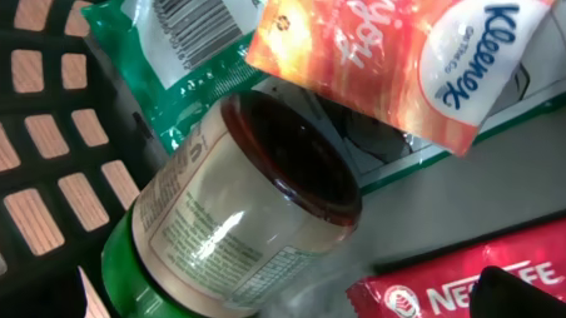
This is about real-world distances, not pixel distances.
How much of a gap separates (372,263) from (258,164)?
0.295 ft

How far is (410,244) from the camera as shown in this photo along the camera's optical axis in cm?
17.6

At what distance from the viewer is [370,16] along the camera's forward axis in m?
0.117

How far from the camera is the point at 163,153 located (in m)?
0.198

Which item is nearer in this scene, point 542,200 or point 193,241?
point 193,241

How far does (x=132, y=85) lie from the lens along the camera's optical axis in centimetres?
19.6

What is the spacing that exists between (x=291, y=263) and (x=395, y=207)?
0.063m

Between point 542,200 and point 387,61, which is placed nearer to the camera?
point 387,61

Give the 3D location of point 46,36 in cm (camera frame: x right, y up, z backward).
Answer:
(-10.2, 5.3, -17.0)

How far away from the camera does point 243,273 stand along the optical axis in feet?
0.429

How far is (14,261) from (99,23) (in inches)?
4.34

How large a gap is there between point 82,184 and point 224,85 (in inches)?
2.91

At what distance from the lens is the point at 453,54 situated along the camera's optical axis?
113 mm

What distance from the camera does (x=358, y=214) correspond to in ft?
0.461

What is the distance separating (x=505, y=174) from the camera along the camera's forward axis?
0.522 feet

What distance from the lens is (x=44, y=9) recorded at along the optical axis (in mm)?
163

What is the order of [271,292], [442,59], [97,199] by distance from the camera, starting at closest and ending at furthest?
1. [442,59]
2. [271,292]
3. [97,199]

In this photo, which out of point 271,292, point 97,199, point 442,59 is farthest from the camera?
point 97,199

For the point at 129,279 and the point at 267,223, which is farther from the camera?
the point at 129,279

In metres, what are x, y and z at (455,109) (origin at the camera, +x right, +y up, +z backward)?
(0.050, 0.014, -0.119)

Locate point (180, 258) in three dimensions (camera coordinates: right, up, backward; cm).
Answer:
(-3.3, -3.2, -13.1)

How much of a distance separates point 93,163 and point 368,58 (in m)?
0.130
